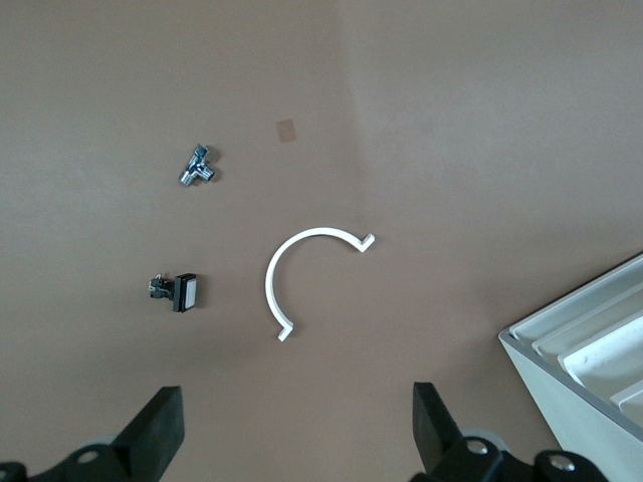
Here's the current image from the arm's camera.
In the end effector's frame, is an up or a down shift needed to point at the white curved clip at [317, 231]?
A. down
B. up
B. up
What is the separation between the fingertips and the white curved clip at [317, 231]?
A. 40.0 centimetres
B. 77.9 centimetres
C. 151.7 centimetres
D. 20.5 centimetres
A. 40.0 centimetres
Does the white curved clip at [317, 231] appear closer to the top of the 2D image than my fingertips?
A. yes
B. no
A. yes
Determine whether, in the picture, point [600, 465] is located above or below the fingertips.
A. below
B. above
A. below
